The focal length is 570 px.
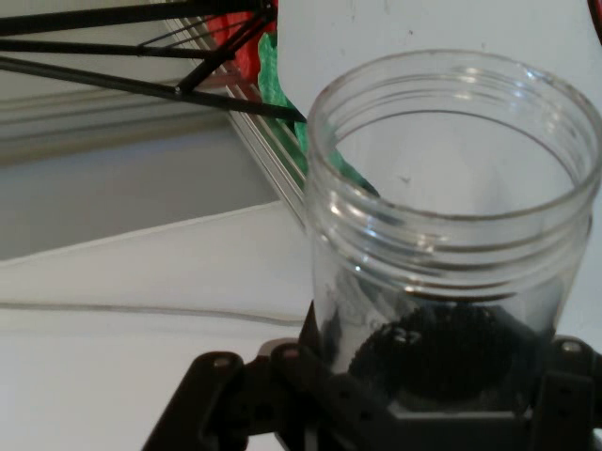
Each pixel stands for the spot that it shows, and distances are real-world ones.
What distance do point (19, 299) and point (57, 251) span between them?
3.42 inches

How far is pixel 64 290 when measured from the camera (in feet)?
2.296

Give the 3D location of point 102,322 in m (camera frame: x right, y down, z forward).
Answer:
(-0.231, 0.113, 0.665)

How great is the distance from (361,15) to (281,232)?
1.206 ft

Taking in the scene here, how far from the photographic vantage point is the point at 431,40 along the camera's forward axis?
0.421m

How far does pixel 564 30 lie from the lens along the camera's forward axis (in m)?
0.312

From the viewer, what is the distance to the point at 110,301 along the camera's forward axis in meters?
0.692

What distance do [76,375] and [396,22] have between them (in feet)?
1.571

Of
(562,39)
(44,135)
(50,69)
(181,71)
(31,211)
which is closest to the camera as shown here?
(562,39)

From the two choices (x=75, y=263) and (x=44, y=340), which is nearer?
(x=44, y=340)

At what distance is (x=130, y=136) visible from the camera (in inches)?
37.95

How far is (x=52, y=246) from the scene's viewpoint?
2.500 feet

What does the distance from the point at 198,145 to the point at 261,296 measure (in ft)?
1.209

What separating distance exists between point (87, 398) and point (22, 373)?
80 millimetres

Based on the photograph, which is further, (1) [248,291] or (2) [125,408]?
(1) [248,291]

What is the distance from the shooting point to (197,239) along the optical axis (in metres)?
0.788

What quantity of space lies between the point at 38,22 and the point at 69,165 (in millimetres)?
271

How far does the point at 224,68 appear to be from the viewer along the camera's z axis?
104.0cm

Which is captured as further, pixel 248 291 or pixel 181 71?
pixel 181 71

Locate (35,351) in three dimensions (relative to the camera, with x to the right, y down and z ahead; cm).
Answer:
(-29.3, 14.0, 63.2)

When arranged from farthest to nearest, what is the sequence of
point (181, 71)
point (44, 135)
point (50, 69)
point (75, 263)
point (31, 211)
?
point (181, 71) → point (44, 135) → point (31, 211) → point (75, 263) → point (50, 69)

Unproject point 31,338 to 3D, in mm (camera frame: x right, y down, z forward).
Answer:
(-303, 128, 645)

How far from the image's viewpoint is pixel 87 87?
37.99 inches
